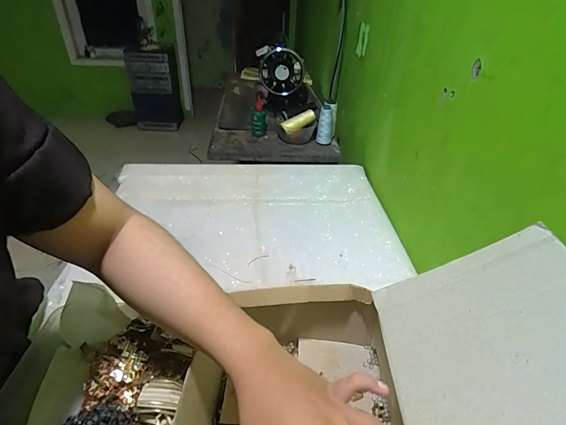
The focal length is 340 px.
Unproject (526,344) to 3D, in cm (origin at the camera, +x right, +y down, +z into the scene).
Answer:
(19.9, 10.7, 27.2)

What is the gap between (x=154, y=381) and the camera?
1.231ft

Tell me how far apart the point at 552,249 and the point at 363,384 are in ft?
0.686

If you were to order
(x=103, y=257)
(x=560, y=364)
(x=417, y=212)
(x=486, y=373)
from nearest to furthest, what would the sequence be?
1. (x=560, y=364)
2. (x=486, y=373)
3. (x=103, y=257)
4. (x=417, y=212)

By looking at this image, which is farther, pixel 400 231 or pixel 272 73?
pixel 272 73

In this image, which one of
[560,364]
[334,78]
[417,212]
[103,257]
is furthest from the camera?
[334,78]

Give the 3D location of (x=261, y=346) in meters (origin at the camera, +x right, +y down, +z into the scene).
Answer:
(-0.017, 0.110, 0.283)

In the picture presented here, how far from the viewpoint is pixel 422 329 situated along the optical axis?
1.090ft

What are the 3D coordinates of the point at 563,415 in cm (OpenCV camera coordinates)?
(19.5, 14.1, 23.0)

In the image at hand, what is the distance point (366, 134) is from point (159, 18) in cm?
218.6

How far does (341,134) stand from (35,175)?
0.958m

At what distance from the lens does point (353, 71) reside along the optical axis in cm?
102.0

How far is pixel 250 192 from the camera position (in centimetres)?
79.3

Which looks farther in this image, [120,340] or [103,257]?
[120,340]

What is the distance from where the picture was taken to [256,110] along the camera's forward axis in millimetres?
1024

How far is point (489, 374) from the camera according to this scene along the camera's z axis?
0.903ft

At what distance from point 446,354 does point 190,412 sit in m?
0.242

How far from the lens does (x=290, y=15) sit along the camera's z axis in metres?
2.415

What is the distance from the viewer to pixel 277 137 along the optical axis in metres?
1.081

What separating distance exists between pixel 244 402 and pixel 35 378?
1.024ft

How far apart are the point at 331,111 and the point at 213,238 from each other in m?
0.541

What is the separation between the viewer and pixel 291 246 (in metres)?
0.657
